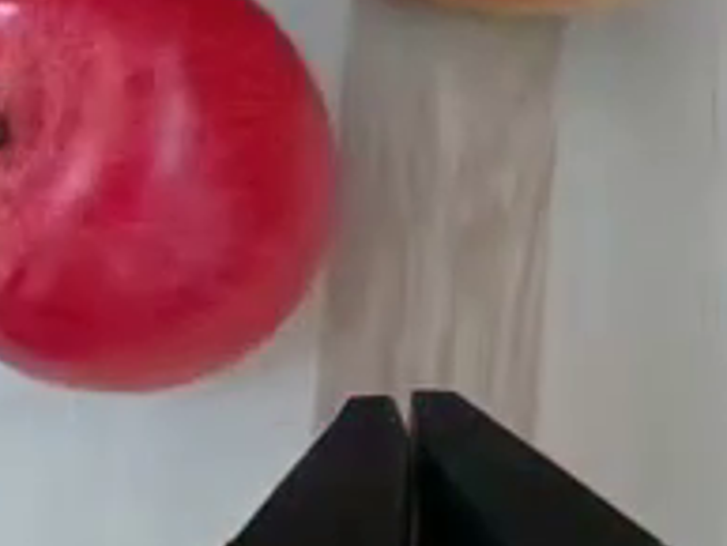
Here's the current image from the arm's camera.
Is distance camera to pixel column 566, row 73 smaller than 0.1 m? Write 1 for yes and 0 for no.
0
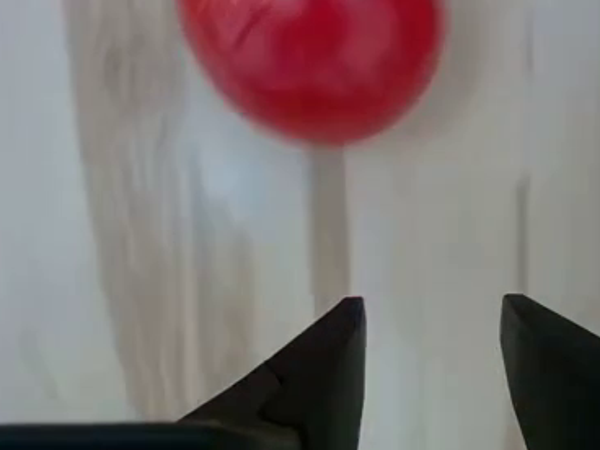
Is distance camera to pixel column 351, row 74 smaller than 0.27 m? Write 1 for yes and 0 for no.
1
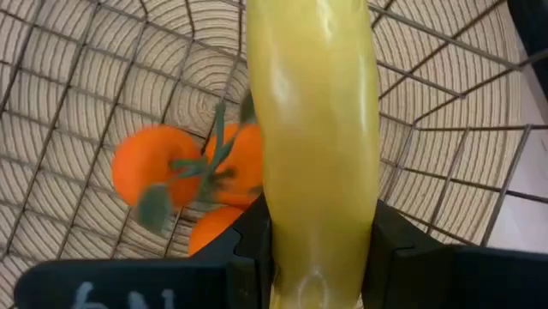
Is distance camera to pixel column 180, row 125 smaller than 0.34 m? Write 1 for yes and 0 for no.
1
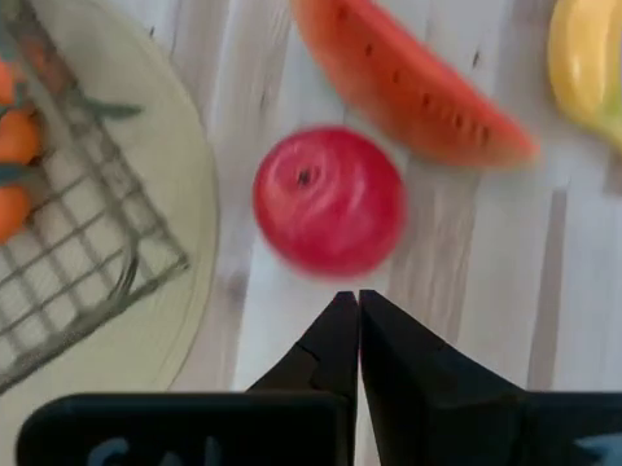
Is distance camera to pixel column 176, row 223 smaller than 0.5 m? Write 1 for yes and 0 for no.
1
